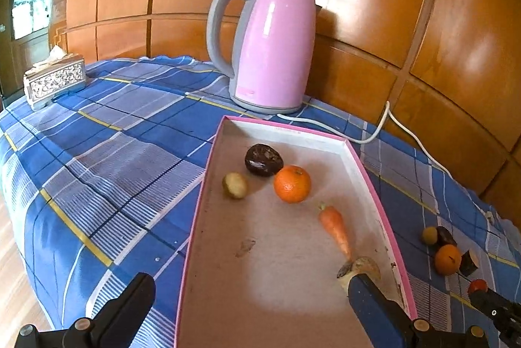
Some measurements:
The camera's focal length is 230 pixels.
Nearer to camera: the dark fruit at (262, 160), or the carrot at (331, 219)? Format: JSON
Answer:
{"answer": "carrot"}
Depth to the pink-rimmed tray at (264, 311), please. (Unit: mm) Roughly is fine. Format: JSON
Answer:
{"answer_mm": 162}
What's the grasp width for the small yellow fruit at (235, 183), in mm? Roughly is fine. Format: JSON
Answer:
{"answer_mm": 24}
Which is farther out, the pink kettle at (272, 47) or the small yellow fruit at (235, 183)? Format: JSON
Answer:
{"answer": "pink kettle"}
